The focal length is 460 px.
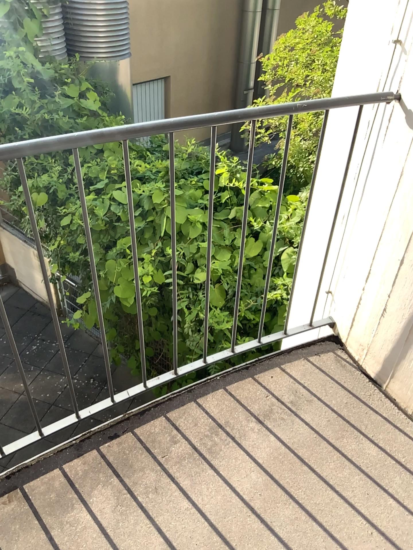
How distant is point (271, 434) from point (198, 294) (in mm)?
2484

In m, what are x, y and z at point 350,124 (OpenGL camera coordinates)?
(0.54, 0.56, -1.74)

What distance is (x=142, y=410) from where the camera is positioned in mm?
1679

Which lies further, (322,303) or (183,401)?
(322,303)

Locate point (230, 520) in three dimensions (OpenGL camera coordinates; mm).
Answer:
(68, -741, -1381)

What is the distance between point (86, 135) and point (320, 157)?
128 centimetres

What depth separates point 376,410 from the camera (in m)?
1.72

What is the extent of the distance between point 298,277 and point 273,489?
1.13 metres

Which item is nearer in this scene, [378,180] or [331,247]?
[378,180]

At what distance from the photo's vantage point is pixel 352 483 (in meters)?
1.50

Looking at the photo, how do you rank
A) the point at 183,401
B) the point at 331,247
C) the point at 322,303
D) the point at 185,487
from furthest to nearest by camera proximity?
the point at 322,303, the point at 331,247, the point at 183,401, the point at 185,487

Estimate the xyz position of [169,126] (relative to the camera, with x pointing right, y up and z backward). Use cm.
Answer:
(-10, 38, -118)

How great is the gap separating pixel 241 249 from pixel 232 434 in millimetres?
854

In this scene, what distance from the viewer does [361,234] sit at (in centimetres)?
174

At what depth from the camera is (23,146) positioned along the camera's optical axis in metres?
1.03

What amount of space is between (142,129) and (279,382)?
1122mm

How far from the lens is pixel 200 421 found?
5.42 ft

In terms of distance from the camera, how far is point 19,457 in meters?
1.51

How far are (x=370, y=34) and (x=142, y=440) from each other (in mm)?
1606

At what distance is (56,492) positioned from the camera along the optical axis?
142 centimetres

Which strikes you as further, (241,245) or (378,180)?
(241,245)

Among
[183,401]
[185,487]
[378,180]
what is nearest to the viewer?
[185,487]

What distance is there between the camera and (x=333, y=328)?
2.04m
